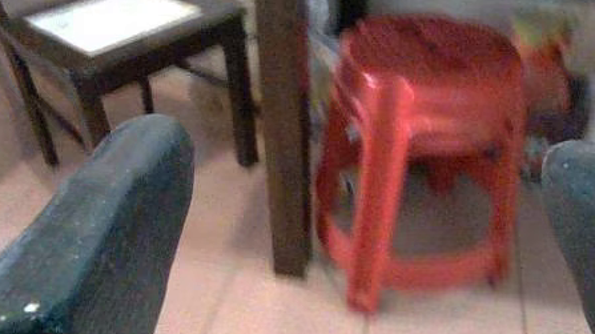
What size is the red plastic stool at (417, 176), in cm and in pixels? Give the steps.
Real span ≈ 47.0 cm
Opposite edges: (404, 288), (436, 18)
Span in pixels = sqrt((436 - 404)^2 + (288 - 18)^2) = 272 px
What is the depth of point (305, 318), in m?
0.981
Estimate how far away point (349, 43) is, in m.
0.895
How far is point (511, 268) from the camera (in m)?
1.081
